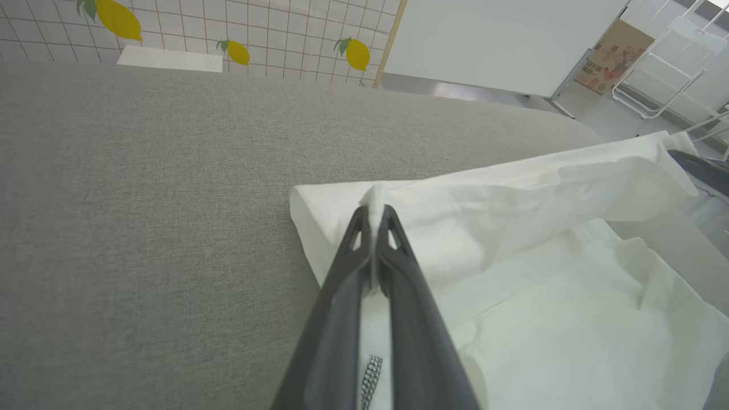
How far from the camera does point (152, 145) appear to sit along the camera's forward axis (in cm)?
21.0

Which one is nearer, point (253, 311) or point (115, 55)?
point (253, 311)

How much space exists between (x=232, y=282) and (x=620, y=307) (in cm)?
32.4

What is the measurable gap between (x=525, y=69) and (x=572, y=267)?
137.8cm

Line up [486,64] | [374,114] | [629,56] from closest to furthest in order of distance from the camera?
[374,114], [486,64], [629,56]

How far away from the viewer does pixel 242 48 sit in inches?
28.83

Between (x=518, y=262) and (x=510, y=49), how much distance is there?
127.9 centimetres

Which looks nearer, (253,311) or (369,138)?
(253,311)

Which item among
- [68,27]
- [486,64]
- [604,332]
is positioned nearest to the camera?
[604,332]

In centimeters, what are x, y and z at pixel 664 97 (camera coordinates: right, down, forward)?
(269.2, -87.8, 233.7)

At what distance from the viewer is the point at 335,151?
0.262 m

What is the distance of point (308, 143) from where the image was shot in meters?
0.259

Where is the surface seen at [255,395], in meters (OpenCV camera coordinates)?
(-0.055, 0.101, 0.135)

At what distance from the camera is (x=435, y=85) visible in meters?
1.219

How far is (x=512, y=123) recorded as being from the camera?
0.447 m

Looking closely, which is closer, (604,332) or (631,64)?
(604,332)

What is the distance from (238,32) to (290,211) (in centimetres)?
71.1

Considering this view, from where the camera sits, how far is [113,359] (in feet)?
0.414

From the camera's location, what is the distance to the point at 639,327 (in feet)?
0.756

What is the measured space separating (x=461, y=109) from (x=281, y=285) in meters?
0.377

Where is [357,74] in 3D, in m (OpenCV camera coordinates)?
(-0.021, -0.391, 0.893)

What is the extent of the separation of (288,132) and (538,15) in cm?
132.9

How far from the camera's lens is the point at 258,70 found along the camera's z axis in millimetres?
790
